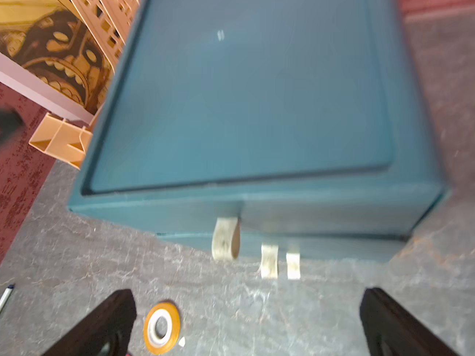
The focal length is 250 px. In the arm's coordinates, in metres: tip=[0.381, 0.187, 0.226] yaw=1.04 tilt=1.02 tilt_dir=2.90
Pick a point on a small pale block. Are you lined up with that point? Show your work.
Small pale block: at (268, 263)
Going straight down, the gripper lands at: (326, 307)
Offset right in the picture ≈ -0.023 m
Offset up in the picture ≈ 0.027 m
Picture right, in the arm's axes = (cos(yaw), sin(yaw)) = (cos(1.04), sin(1.04)) = (0.506, 0.862)
Picture up, in the arm's axes = (-sin(yaw), cos(yaw)) = (-0.862, 0.506)
Move = offset right × picture right + offset up × picture up = -0.023 × (0.506, 0.862) + 0.027 × (-0.862, 0.506) = (-0.035, -0.006) m
Target = tip + move = (0.381, 0.187) + (-0.035, -0.006) = (0.346, 0.181) m
Distance to move = √((-0.035)² + (-0.006)²) = 0.036 m
Lined up (within 0.02 m)? 0.036 ≥ 0.02, so no
